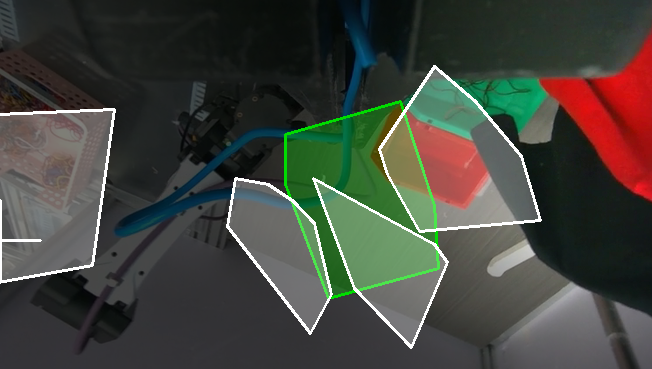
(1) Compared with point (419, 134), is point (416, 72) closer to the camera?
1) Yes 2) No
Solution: 1) Yes
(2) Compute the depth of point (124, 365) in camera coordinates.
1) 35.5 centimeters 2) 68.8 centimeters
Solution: 2) 68.8 centimeters
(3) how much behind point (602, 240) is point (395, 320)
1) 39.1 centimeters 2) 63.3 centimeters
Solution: 2) 63.3 centimeters
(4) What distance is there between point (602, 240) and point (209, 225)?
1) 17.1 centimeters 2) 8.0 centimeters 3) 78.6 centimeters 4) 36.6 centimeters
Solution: 3) 78.6 centimeters
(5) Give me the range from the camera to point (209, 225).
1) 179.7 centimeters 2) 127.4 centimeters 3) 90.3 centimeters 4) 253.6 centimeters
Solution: 3) 90.3 centimeters
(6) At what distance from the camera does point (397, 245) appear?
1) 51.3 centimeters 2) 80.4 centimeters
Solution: 2) 80.4 centimeters
